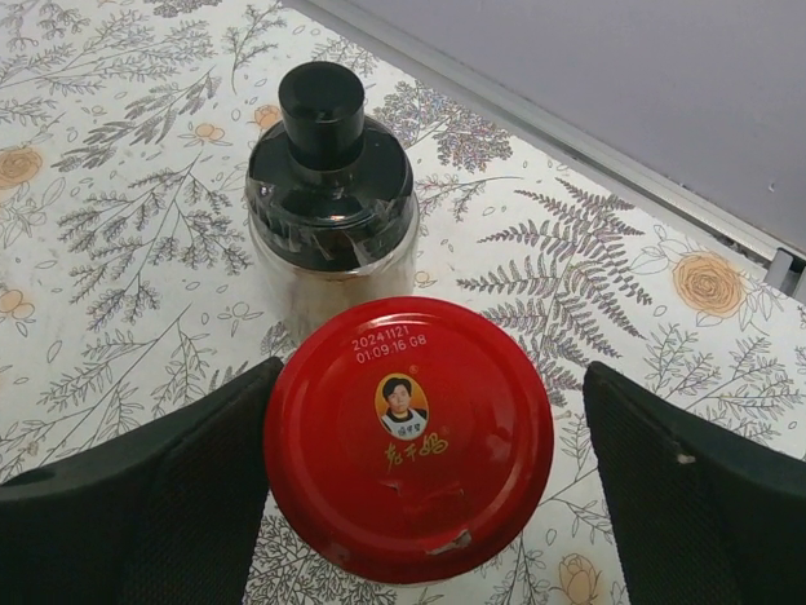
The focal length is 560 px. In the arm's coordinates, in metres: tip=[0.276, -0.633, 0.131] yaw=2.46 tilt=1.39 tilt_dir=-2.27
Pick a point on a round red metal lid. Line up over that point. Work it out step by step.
Round red metal lid: pixel (410, 420)
Spot straight below the gripper: (437, 371)
Gap right in the picture: about -0.007 m
Gap up in the picture: about -0.020 m
Picture right, in the arm's axes = (cos(yaw), sin(yaw)) = (cos(2.46), sin(2.46)) = (-0.777, 0.630)
Picture up, in the arm's axes = (-sin(yaw), cos(yaw)) = (-0.630, -0.777)
Move = gap right * picture right + gap up * picture up = -0.007 * (-0.777, 0.630) + (-0.020) * (-0.630, -0.777) = (0.018, 0.011) m
Target = tip + move = (0.276, -0.633) + (0.018, 0.011) = (0.294, -0.622) m
Length of the move = sqrt(0.018^2 + 0.011^2) = 0.021 m
Already lined up (within 0.02 m)? 0.021 >= 0.02, so no
